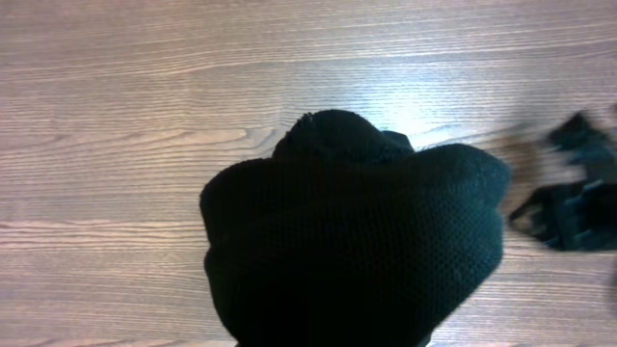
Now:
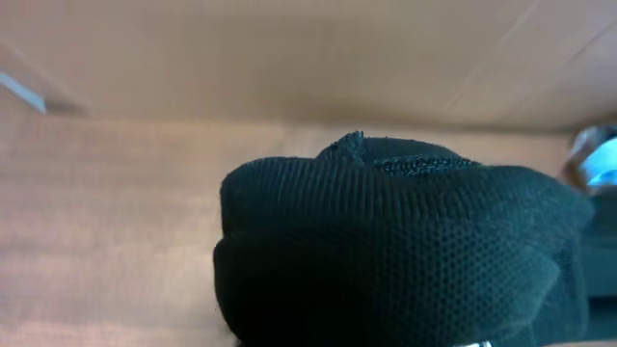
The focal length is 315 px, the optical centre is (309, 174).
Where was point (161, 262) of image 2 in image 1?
[136, 151]
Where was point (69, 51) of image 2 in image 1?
out of view
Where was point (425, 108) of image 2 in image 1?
out of view
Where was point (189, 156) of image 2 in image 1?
[142, 12]
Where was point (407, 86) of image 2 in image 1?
out of view
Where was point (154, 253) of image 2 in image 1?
[126, 142]
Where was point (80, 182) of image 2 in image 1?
[17, 61]
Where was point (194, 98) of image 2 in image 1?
out of view
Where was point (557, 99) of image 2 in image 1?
out of view
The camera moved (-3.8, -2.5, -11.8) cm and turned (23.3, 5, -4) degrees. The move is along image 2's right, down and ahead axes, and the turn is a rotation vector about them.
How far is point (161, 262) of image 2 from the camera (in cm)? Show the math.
In image 1: (136, 151)
Lens distortion: small
Corrected for the turn = (136, 151) rotated by (-23.3, -5, 4) degrees = (86, 271)
Parallax in x = 86 - 161 = -75 px
Pixels from centre = 86 - 309 = -223 px
Depth = (focal length · move right - pixels from centre · move ahead) / parallax = (315 · (-3.8) - (-223) · (-11.8)) / (-75) = (-1197 - 2631.4) / (-75) = -3828.4 / (-75) = 51.0 cm
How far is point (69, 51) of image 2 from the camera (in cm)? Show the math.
In image 1: out of view, so can't triangulate
Depth ≈ 45.3 cm
